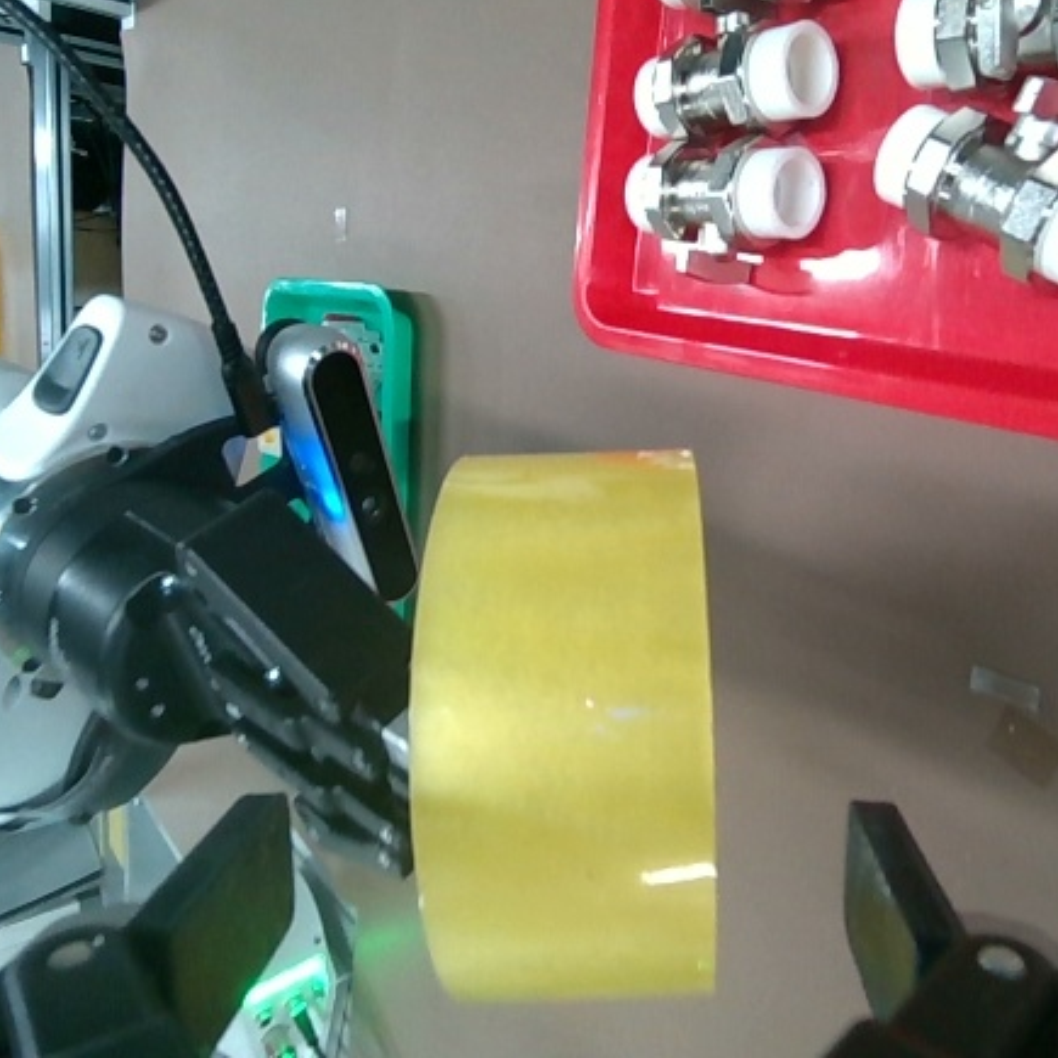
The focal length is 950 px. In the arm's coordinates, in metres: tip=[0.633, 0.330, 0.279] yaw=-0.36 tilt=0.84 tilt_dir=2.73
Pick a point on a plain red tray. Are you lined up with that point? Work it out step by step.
Plain red tray: at (869, 310)
Where the gripper would land, going straight down: (578, 820)
Error right in the picture ≈ -0.127 m (measured parallel to the ground, though from here the point appears right of the landing spot)
Error up in the picture ≈ 0.113 m
Picture right, in the arm's axes = (cos(yaw), sin(yaw)) = (cos(-0.36), sin(-0.36)) = (0.936, -0.352)
Picture up, in the arm's axes = (-sin(yaw), cos(yaw)) = (0.352, 0.936)
Move = error right × picture right + error up × picture up = -0.127 × (0.936, -0.352) + 0.113 × (0.352, 0.936) = (-0.079, 0.150) m
New position = tip + move = (0.633, 0.330) + (-0.079, 0.150) = (0.554, 0.480) m
Distance to move = √((-0.079)² + 0.150²) = 0.170 m
Lined up (within 0.02 m)? 0.170 ≥ 0.02, so no
